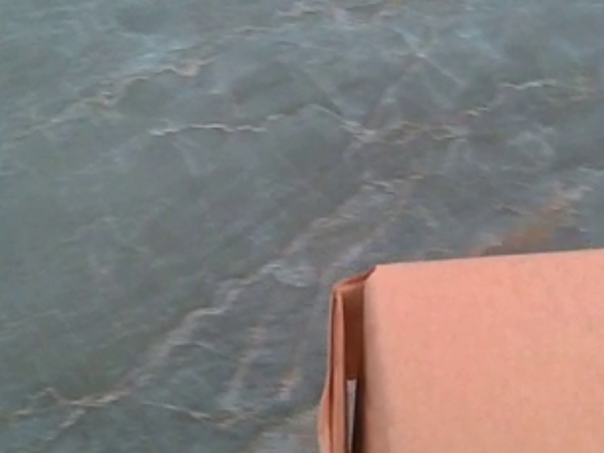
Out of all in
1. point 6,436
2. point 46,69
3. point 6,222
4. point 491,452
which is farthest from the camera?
point 46,69

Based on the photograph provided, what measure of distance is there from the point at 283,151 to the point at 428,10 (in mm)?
69

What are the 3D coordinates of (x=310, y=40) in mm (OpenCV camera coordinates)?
(3, -55, 236)

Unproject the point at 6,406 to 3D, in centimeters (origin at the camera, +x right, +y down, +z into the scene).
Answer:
(-6.9, 4.2, 18.2)

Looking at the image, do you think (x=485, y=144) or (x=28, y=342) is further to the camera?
(x=485, y=144)

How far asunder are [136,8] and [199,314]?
99 mm

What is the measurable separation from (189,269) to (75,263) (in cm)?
2.9

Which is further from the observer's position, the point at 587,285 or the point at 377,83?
the point at 377,83

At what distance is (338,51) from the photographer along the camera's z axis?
0.234 meters

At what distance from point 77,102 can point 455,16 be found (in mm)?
116

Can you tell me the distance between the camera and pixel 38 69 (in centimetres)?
22.5

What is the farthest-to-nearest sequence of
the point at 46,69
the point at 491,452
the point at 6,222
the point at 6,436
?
the point at 46,69, the point at 6,222, the point at 6,436, the point at 491,452

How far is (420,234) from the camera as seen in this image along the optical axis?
20.7 cm

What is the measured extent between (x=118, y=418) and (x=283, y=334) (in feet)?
0.145

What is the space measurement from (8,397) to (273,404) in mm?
62

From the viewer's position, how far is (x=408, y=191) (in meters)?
0.214

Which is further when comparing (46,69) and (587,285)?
(46,69)

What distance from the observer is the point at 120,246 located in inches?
7.96

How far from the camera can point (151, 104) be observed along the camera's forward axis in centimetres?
22.2

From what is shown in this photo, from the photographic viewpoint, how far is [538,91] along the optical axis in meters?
0.232

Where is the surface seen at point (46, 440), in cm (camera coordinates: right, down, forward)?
(-5.9, 5.0, 17.9)

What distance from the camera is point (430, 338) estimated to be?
0.212 ft

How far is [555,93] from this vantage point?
0.760ft
